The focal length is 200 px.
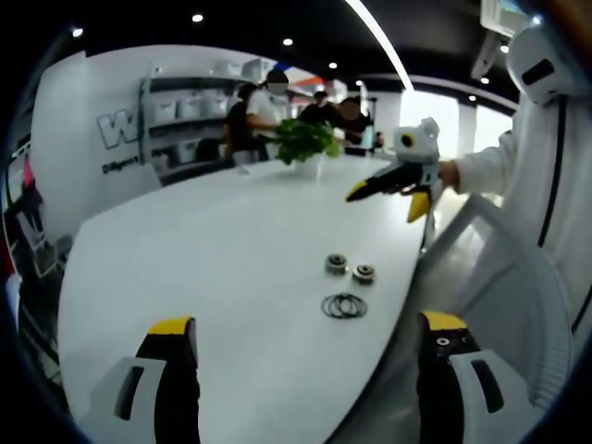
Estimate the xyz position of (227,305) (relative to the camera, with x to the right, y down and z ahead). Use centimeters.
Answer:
(-11.4, 12.0, 26.5)

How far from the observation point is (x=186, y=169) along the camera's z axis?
2.078 meters

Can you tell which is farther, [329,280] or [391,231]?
[391,231]

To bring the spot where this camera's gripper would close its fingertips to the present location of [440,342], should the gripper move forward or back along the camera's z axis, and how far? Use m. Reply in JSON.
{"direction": "back", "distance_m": 0.052}

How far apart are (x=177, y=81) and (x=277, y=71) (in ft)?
3.957

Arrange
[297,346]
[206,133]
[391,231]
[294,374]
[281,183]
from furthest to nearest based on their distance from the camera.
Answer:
1. [206,133]
2. [281,183]
3. [391,231]
4. [297,346]
5. [294,374]

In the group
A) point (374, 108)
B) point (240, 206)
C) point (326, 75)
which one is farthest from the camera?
point (326, 75)

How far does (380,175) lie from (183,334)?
0.337m

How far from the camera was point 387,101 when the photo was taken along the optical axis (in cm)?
425.6

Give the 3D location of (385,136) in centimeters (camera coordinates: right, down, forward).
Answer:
(225.9, -246.9, 462.2)

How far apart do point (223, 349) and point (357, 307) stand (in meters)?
0.199

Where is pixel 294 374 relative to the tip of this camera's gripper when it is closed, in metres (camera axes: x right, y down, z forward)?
(-0.012, 0.109, 0.062)

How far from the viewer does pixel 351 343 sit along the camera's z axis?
215mm

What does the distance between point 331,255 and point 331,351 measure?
0.591 ft

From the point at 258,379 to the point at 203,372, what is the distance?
0.222 feet

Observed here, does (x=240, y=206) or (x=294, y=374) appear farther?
(x=240, y=206)

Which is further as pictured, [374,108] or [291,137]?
[374,108]

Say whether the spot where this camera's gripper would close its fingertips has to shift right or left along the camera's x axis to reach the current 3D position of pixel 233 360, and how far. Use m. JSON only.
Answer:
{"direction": "left", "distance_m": 0.087}

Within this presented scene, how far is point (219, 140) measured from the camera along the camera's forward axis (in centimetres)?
234.8

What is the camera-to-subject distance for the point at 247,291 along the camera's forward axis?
294mm

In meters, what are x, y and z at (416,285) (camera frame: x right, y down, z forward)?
(0.220, 0.113, 0.321)

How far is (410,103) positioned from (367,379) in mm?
5823

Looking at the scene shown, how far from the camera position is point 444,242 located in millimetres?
320

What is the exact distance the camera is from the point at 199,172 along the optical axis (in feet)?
7.296

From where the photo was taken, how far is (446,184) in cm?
28.9

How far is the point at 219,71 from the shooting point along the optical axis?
168.3 cm

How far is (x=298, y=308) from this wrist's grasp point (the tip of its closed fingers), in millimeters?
166
